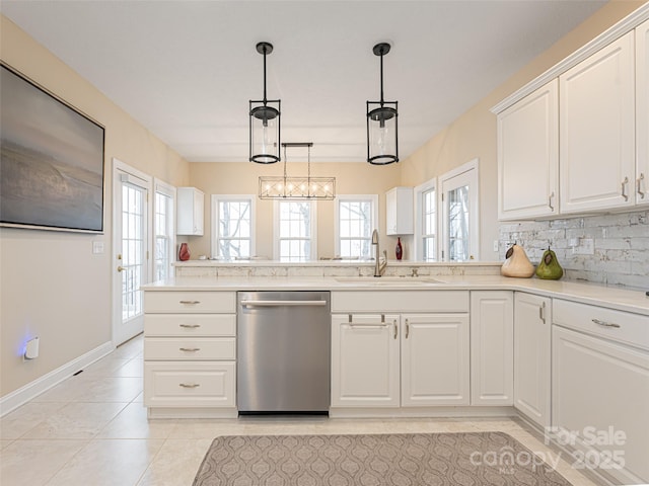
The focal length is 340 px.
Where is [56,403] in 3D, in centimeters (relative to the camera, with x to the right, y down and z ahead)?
(-189, 113, 241)

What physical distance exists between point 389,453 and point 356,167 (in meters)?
5.01

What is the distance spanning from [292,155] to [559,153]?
13.7 ft

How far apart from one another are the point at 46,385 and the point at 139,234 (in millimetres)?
2104

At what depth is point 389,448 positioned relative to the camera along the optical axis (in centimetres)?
191

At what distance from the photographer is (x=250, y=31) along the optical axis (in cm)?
245

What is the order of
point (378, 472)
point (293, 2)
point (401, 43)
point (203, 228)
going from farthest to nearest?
point (203, 228) > point (401, 43) > point (293, 2) > point (378, 472)

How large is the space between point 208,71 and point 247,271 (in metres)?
1.81

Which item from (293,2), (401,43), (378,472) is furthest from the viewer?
(401,43)

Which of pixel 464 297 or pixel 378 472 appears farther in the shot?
pixel 464 297

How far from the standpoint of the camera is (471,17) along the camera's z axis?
2.30m

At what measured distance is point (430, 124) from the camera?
4.31 metres

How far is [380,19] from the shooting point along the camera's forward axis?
2.32 meters

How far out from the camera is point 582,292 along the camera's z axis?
1799 millimetres

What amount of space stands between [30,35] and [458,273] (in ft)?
12.0

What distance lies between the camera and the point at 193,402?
214 cm

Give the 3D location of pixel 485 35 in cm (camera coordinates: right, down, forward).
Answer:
(117, -151, 249)

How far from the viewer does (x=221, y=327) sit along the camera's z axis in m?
2.15

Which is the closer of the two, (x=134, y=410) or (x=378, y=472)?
(x=378, y=472)

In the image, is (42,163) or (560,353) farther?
(42,163)

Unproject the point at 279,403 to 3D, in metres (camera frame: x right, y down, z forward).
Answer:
(-0.29, 1.02, 2.16)

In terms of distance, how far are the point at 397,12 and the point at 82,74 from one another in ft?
9.00

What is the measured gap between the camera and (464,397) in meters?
2.18
